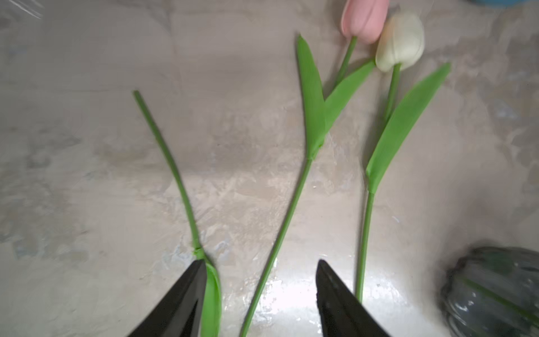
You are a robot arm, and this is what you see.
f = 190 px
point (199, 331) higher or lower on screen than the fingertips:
Lower.
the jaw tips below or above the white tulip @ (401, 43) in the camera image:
Below.
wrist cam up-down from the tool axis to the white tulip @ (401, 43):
100 mm up.
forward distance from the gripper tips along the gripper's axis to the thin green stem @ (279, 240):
67 mm.
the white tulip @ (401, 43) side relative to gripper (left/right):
Right.
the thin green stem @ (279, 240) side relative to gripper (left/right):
Right.
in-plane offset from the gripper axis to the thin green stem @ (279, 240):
21 mm right, 54 mm down.
